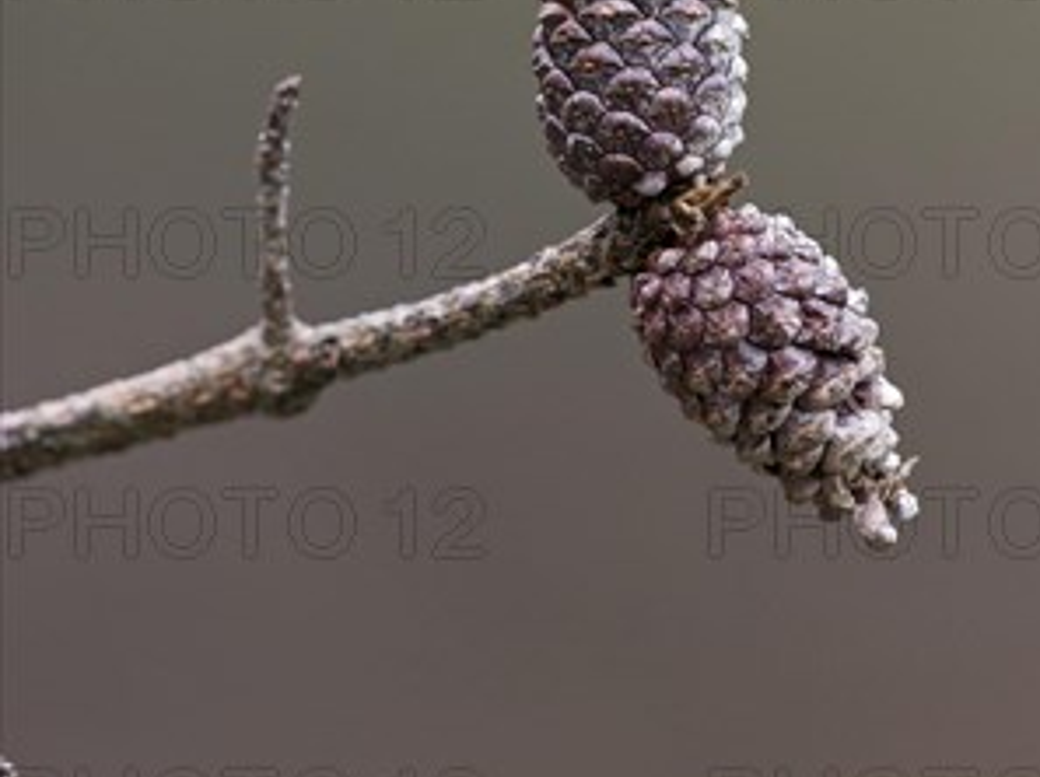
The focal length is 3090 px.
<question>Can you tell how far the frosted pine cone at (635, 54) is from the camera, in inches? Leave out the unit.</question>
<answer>19.5</answer>
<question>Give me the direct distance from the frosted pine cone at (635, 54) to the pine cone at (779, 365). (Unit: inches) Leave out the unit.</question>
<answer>2.2</answer>
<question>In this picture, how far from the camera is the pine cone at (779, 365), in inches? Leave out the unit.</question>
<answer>19.1</answer>
